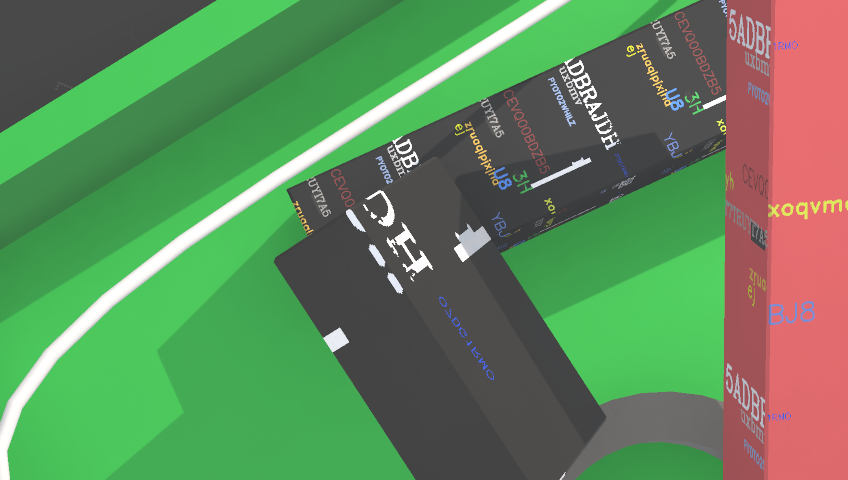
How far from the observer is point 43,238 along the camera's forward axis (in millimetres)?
626

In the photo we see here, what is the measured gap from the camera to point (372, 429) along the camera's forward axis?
24.35 inches

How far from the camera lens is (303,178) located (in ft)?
2.062

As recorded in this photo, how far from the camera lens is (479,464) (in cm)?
51.2

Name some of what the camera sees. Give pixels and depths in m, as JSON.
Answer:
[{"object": "box", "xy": [442, 336], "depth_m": 0.512}]

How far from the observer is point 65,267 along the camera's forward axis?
2.051ft

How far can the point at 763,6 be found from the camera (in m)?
0.499

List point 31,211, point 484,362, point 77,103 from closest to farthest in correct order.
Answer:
point 484,362, point 77,103, point 31,211

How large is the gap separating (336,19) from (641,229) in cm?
11.6

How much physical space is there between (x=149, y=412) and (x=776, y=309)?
209mm

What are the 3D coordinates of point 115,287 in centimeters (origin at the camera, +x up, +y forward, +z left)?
(-1.1, 47.7, 7.4)

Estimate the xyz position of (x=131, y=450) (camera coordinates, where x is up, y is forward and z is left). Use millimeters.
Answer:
(-65, 618, 91)

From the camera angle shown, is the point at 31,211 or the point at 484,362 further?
the point at 31,211

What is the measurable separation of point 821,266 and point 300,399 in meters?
0.182

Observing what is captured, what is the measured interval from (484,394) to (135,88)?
0.135 metres

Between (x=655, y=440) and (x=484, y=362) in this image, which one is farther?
(x=655, y=440)

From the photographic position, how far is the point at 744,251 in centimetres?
52.9

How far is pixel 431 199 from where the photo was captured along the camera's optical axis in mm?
552
